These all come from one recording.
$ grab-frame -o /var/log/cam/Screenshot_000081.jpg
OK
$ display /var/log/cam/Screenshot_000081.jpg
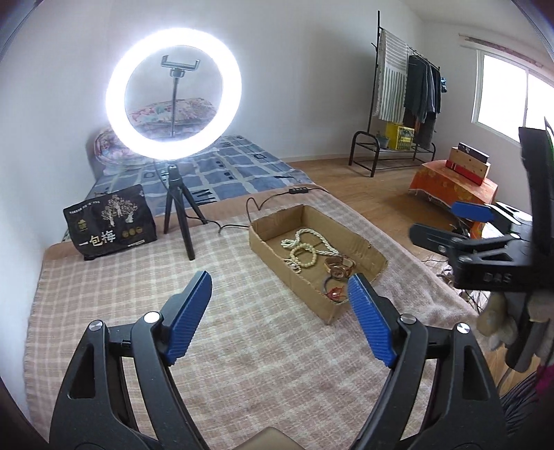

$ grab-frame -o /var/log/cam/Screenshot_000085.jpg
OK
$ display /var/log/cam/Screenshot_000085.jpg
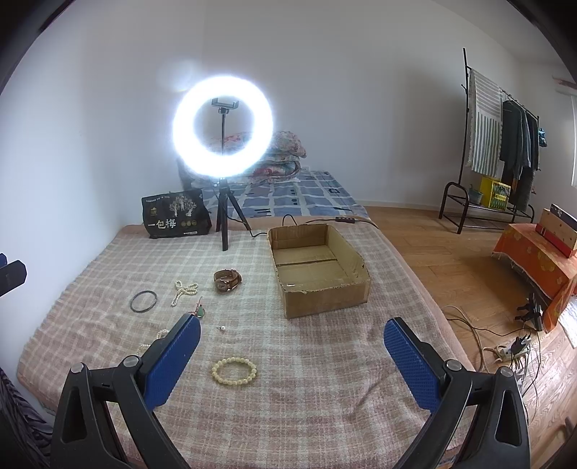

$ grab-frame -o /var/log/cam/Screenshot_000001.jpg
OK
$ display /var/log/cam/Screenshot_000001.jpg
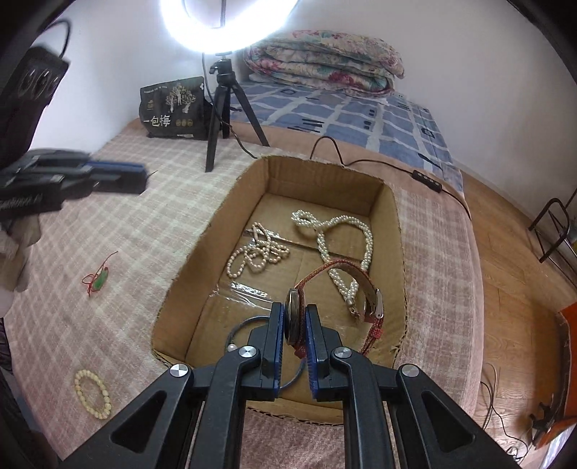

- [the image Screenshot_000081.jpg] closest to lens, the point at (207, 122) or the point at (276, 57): The point at (207, 122).
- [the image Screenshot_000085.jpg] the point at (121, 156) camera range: 650 millimeters.
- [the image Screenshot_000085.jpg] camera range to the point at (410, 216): 1745 millimeters.
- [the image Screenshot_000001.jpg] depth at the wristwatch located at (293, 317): 110 millimeters.
